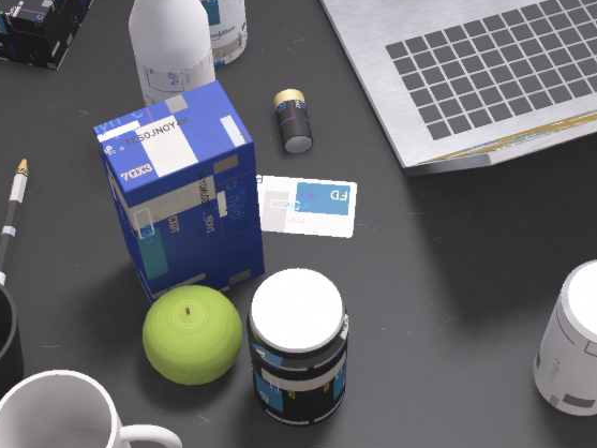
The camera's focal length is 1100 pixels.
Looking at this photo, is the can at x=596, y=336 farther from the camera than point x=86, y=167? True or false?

False.

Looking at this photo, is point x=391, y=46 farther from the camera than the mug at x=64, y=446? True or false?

True.

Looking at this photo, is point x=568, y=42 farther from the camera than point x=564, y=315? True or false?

True.

